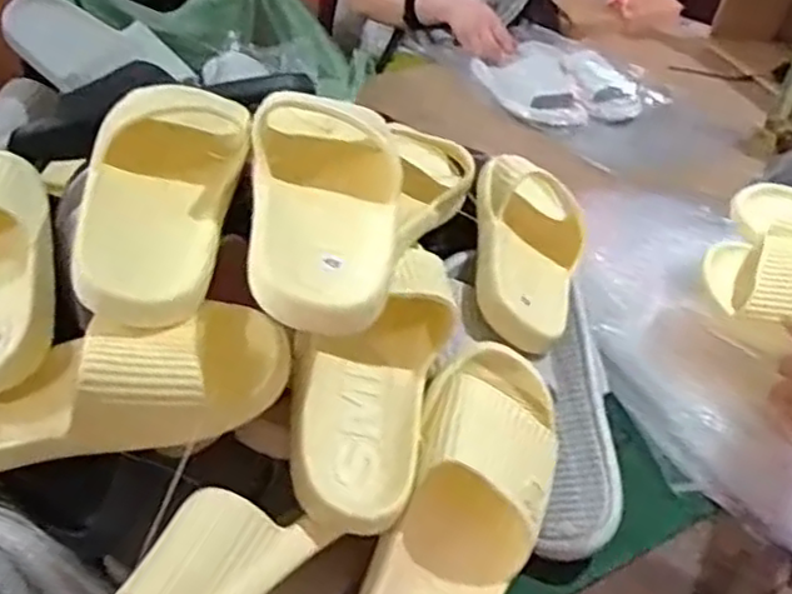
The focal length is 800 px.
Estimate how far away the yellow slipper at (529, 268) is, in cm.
68.6
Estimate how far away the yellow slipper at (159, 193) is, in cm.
59.2
